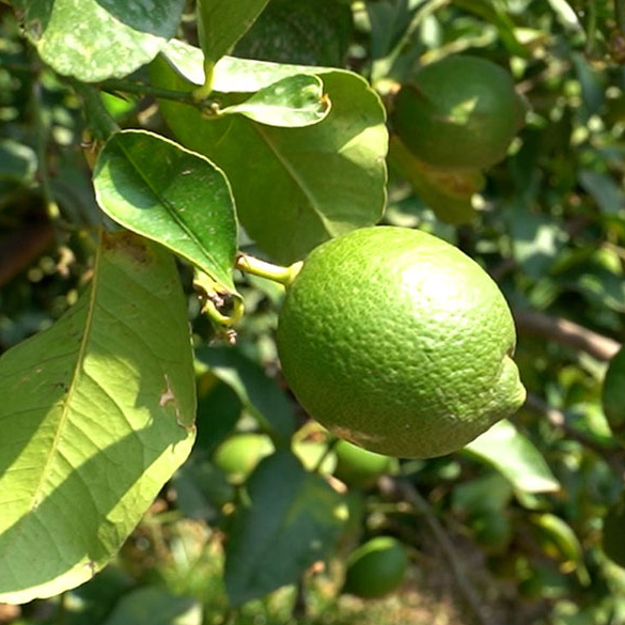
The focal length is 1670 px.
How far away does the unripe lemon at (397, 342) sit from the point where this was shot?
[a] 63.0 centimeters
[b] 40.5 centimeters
b
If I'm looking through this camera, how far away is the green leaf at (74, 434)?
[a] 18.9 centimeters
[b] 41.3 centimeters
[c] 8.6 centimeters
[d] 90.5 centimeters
b
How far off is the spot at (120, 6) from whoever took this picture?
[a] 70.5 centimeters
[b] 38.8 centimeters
b
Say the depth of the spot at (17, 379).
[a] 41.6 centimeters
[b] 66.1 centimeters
a
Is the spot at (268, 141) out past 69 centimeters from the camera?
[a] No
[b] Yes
a
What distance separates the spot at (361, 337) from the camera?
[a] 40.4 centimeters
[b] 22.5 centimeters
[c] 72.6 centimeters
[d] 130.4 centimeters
a
